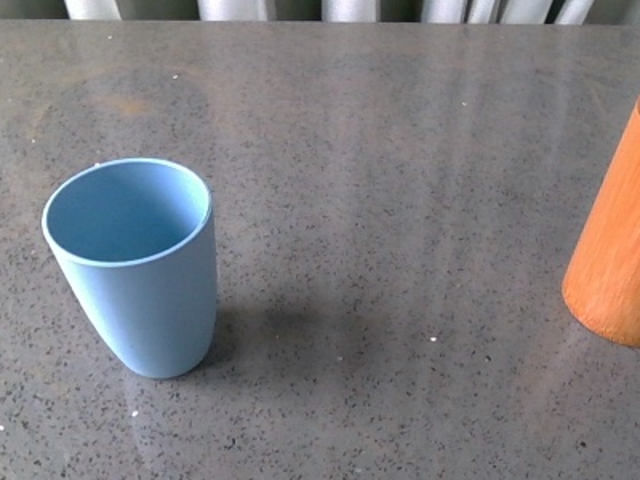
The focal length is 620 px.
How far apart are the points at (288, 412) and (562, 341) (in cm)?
17.9
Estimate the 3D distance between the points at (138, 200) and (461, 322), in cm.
20.8
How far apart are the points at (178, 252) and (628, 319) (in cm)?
26.9
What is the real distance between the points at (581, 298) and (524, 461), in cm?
11.8
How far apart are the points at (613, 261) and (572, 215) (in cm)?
11.5
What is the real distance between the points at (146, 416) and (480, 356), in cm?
20.1
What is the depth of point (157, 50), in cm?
61.4
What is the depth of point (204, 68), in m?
0.596
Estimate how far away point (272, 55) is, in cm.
61.3
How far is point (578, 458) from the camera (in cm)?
33.7
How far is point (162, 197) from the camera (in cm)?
33.3
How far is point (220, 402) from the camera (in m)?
0.354
